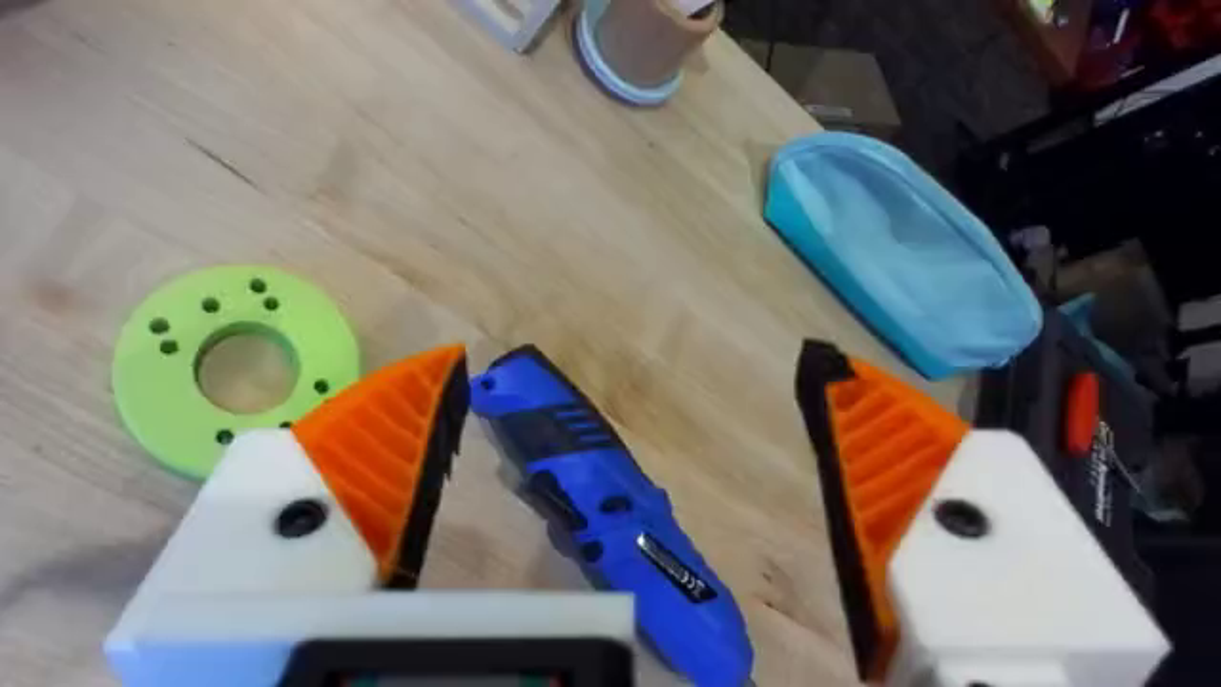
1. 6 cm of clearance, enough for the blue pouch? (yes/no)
no
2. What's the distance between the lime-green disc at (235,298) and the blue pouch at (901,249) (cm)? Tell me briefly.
Approximately 40.4 cm.
